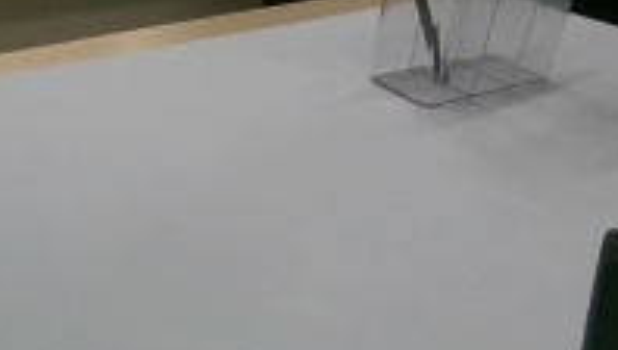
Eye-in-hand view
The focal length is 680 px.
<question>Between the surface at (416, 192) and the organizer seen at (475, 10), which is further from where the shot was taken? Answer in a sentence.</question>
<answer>Of the organizer seen at (475, 10) and the surface at (416, 192), the camera is farther from the organizer seen at (475, 10).</answer>
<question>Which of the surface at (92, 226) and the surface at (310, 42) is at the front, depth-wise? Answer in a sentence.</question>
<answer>In this photo, of the surface at (92, 226) and the surface at (310, 42), the one closer to the camera is the surface at (92, 226).</answer>
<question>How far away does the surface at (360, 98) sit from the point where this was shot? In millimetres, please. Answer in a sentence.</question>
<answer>The surface at (360, 98) appears at a camera distance of 465 mm.</answer>
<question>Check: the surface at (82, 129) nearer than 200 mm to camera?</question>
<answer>No.</answer>
